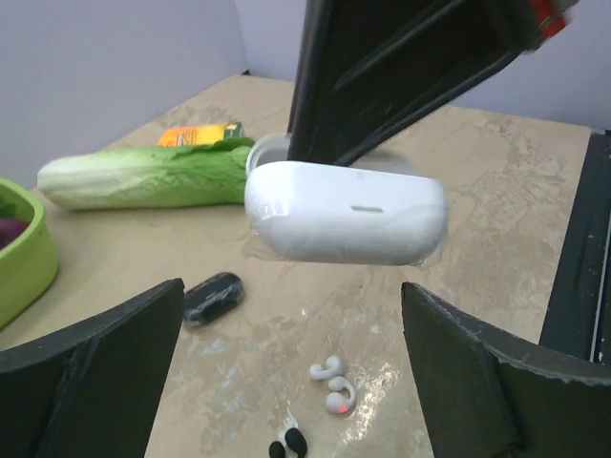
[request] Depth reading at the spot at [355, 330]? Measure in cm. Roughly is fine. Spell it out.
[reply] thirty-three centimetres
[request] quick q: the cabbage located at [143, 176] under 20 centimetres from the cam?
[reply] no
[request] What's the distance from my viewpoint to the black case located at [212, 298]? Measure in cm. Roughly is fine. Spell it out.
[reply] thirty-five centimetres
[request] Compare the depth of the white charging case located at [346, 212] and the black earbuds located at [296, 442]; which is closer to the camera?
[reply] the white charging case
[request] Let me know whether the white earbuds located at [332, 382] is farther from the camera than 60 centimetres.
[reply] no
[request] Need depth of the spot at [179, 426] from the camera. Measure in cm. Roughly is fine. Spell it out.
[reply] twenty-nine centimetres
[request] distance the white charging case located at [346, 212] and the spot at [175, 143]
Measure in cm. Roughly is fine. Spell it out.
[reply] forty-eight centimetres
